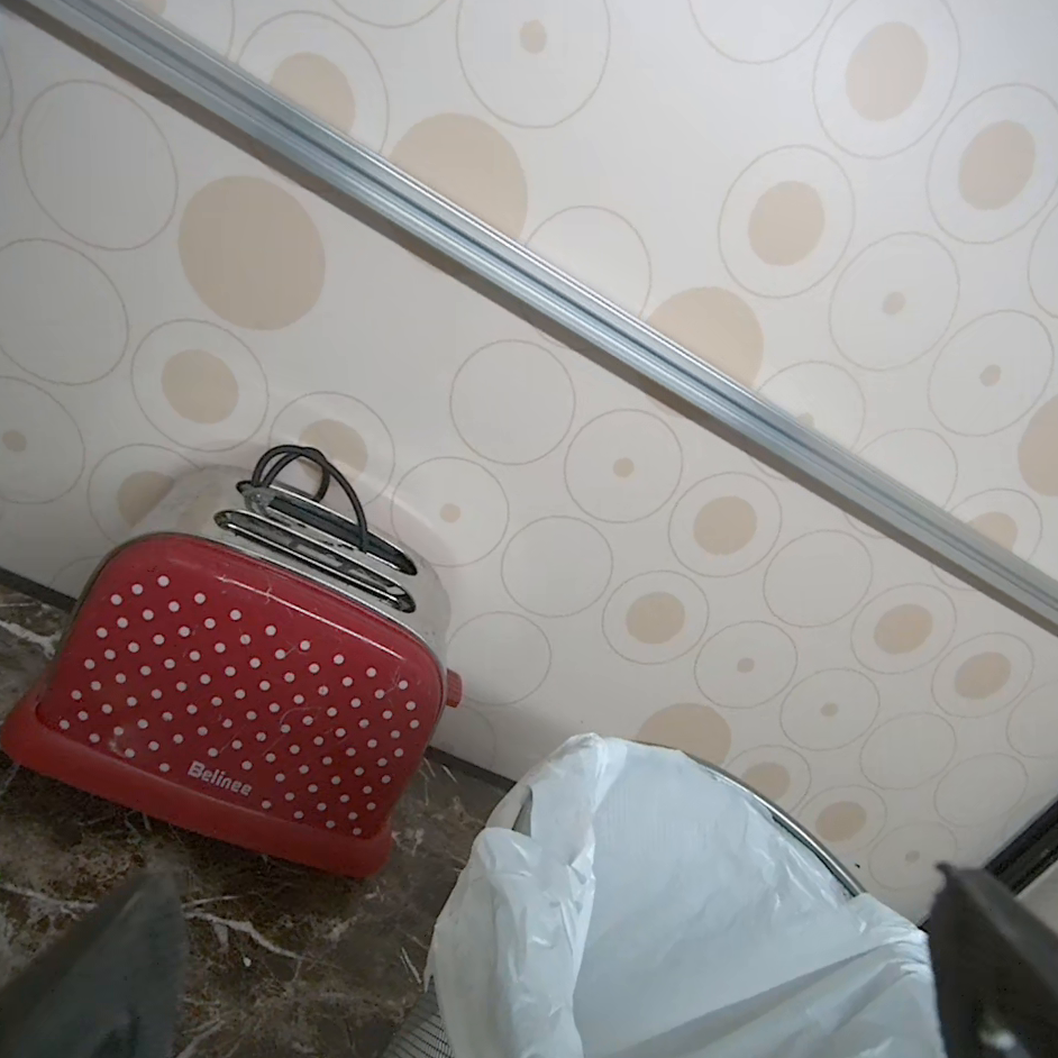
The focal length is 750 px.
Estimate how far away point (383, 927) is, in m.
0.563
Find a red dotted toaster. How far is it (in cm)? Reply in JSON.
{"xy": [237, 703], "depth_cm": 50.6}
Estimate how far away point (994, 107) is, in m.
0.552
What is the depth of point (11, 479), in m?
0.624
